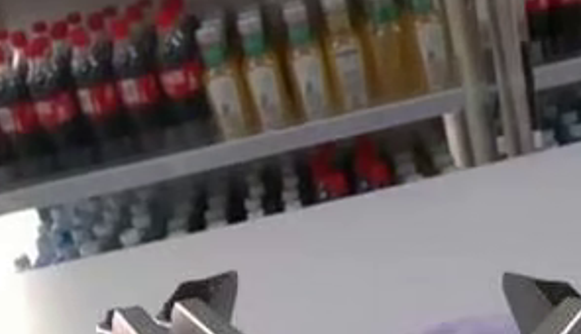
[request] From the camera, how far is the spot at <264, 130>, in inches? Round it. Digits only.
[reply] 44
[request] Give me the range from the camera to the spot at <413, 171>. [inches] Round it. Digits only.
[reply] 48
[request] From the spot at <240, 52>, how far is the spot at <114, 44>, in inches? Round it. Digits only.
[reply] 8
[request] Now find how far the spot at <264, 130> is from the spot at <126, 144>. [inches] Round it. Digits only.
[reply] 9
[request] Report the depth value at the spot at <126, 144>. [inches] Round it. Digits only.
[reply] 45
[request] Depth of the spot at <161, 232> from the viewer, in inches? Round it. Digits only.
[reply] 49
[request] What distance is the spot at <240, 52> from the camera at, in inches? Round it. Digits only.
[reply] 44
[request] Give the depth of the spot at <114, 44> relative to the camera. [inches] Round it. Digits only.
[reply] 42
